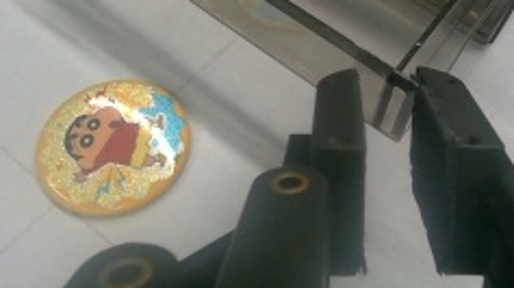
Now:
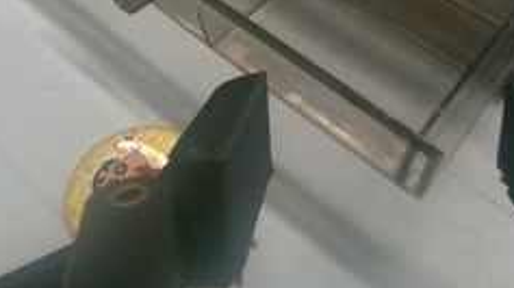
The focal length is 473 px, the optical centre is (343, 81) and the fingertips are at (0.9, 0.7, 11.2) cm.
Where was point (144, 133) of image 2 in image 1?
[116, 87]
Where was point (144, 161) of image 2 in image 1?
[118, 116]
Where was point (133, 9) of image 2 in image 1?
out of view
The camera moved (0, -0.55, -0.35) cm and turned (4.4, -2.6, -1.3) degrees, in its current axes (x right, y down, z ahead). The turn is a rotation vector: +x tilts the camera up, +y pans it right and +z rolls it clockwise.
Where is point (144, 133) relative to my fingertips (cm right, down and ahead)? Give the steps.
Same point in image 1: (116, 87)
Lens distortion: small
Corrected for the turn = (116, 87) rotated by (-4.4, 2.6, 1.3) degrees = (141, 118)
Parallax in y = 118 - 133 = -15 px
Pixels from centre = 118 - 81 = 37 px
Depth = (focal length * move down - pixels from centre * move ahead) / parallax = (473 * (-0.55) - 37 * (-0.35)) / (-15) = (-260.15 - (-12.95)) / (-15) = -247.2 / (-15) = 16.5 cm
Right of the camera = (x - centre x) * depth / focal length = (144 - 343) * 16.5 / 473 = -6.9 cm
Down from the camera = (y - centre y) * depth / focal length = (133 - 81) * 16.5 / 473 = 1.8 cm
Offset = (right, down, depth) - fingertips = (-6.9, 1.8, 16.5) - (0.9, 0.7, 11.2) = (-7.8, 1.1, 5.3) cm
Would the fingertips close on that exact spot? no
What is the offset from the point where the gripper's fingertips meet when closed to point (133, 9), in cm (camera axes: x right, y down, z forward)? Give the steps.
Same point in image 1: out of view, so can't triangulate
Depth by eye ≈ 14.1 cm
Right of the camera = (x - centre x) * depth / focal length = (133 - 343) * 14.1 / 473 = -6.3 cm
Down from the camera = (y - centre y) * depth / focal length = (9 - 81) * 14.1 / 473 = -2.1 cm
Offset = (right, down, depth) - fingertips = (-6.3, -2.1, 14.1) - (0.9, 0.7, 11.2) = (-7.2, -2.8, 2.9) cm
Would the fingertips close on that exact spot? no
